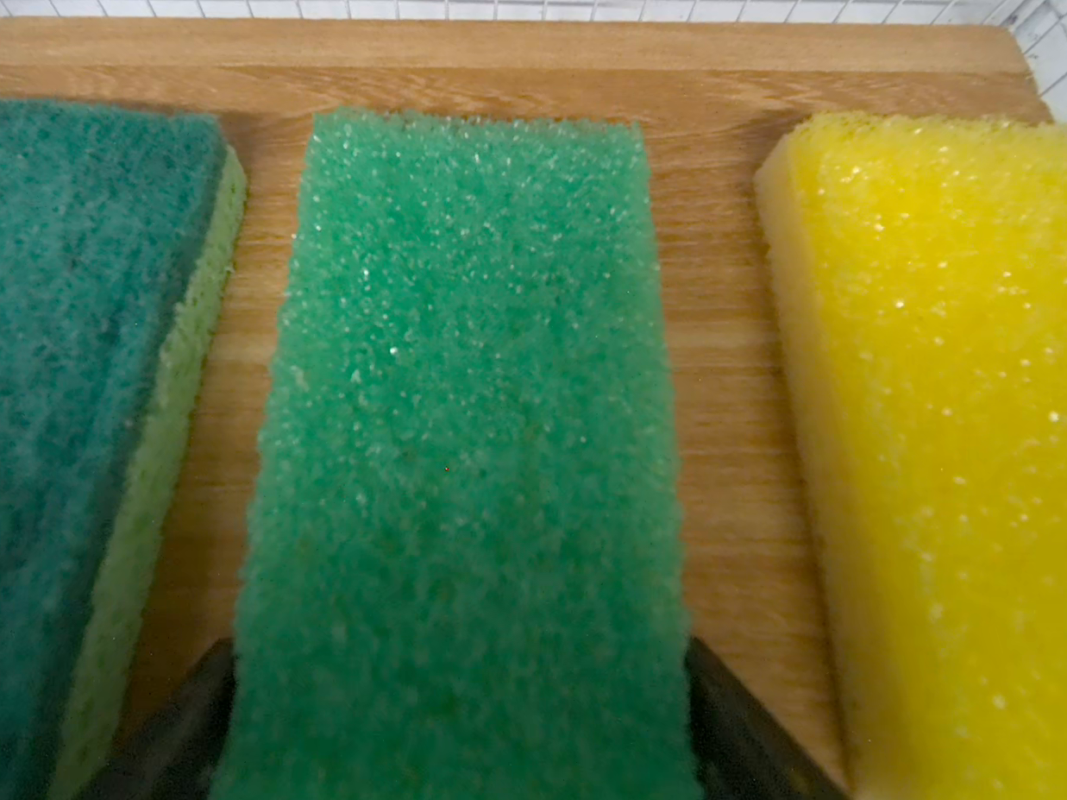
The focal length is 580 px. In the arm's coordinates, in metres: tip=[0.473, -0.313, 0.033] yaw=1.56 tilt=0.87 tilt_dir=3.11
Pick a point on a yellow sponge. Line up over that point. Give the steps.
Yellow sponge: pixel (1039, 432)
Spot straight below the gripper: (448, 668)
Offset right in the picture ≈ 0.095 m
Offset up in the picture ≈ 0.031 m
Picture right, in the arm's axes = (cos(yaw), sin(yaw)) = (cos(1.56), sin(1.56)) = (0.011, 1.000)
Picture up, in the arm's axes = (-sin(yaw), cos(yaw)) = (-1.000, 0.011)
Move = offset right × picture right + offset up × picture up = 0.095 × (0.011, 1.000) + 0.031 × (-1.000, 0.011) = (-0.030, 0.095) m
New position = tip + move = (0.473, -0.313) + (-0.030, 0.095) = (0.443, -0.218) m
Distance to move = √((-0.030)² + 0.095²) = 0.100 m
Already lined up (within 0.02 m)? 0.100 ≥ 0.02, so no
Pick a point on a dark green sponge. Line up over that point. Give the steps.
Dark green sponge: pixel (459, 713)
Spot straight below the gripper: (448, 668)
Offset right in the picture ≈ 0.001 m
Offset up in the picture ≈ -0.004 m
Picture right, in the arm's axes = (cos(yaw), sin(yaw)) = (cos(1.56), sin(1.56)) = (0.011, 1.000)
Picture up, in the arm's axes = (-sin(yaw), cos(yaw)) = (-1.000, 0.011)
Move = offset right × picture right + offset up × picture up = 0.001 × (0.011, 1.000) + (-0.004) × (-1.000, 0.011) = (0.004, 0.001) m
New position = tip + move = (0.473, -0.313) + (0.004, 0.001) = (0.477, -0.312) m
Distance to move = √(0.004² + 0.001²) = 0.004 m
Already lined up (within 0.02 m)? 0.004 < 0.02, so yes
